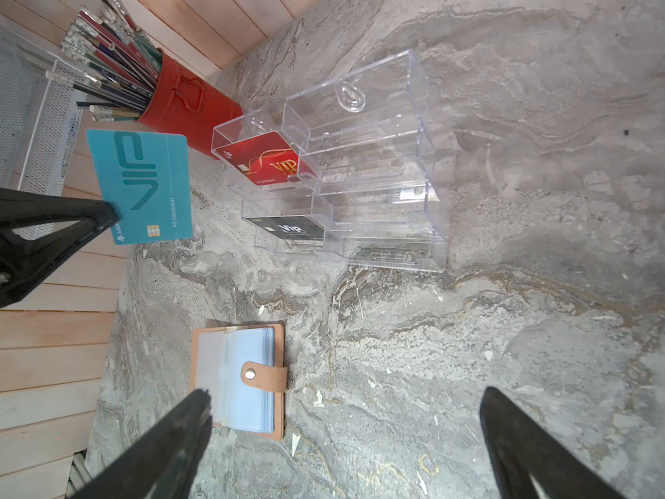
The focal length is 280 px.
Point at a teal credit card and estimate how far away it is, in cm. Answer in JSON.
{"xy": [139, 160], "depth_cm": 19.5}
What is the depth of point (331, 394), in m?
0.258
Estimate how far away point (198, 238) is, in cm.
45.1
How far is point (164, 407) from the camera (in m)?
0.420
